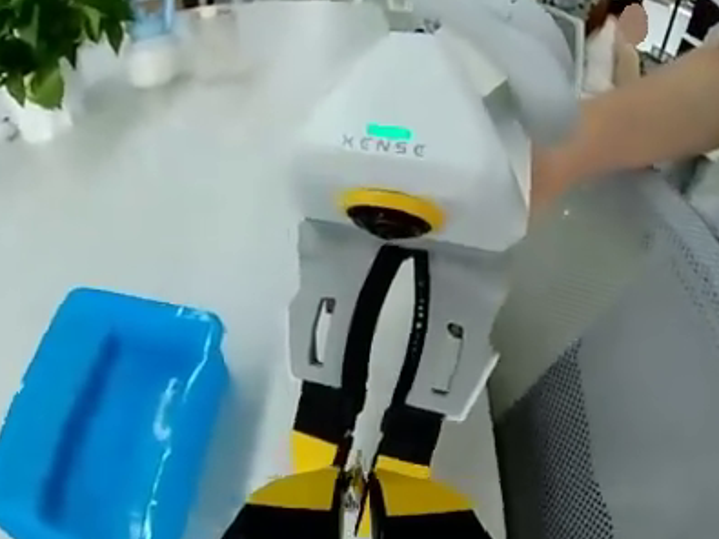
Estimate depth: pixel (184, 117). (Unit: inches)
Pixel (184, 117) sits about 18.9 in away.
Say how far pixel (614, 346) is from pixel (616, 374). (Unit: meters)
Roughly 0.020 m in a straight line.
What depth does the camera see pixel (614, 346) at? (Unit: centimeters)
That's 22.5 cm.
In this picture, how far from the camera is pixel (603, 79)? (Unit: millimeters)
Depth: 1175 mm.
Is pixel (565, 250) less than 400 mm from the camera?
Yes.
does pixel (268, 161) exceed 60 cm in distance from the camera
No.
